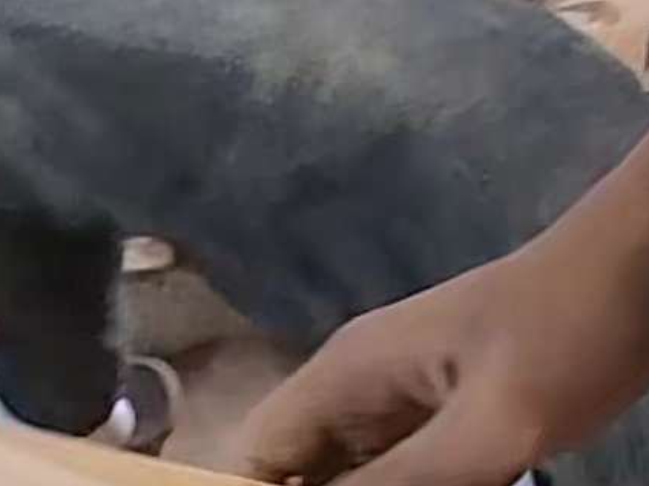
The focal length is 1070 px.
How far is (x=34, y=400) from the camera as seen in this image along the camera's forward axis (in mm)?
758

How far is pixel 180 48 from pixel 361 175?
0.302ft

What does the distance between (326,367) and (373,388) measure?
0.50 inches

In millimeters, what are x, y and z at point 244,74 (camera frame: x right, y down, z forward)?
(-33, -70, 453)

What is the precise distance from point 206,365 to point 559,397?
0.694m

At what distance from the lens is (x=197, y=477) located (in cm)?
24.8

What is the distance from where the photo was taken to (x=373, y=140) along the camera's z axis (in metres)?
0.449

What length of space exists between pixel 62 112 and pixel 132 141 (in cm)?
3.4

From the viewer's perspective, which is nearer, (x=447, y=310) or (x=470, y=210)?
(x=447, y=310)

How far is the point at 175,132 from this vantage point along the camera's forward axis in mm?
452

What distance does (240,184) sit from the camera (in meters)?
0.456

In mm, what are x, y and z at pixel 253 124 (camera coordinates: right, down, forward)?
(-29, -49, 452)

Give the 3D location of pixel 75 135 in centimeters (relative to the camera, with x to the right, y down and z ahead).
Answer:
(-10.7, -4.5, 46.7)

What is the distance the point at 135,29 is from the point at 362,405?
0.252 metres

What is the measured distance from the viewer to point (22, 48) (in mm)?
459

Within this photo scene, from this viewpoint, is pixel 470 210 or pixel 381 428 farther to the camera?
pixel 470 210

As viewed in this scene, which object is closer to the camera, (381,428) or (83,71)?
(381,428)

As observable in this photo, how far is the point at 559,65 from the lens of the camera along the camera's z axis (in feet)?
1.513

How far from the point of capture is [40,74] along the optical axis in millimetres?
460

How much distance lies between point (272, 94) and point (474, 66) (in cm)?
8.6

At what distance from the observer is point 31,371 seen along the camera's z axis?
2.479ft
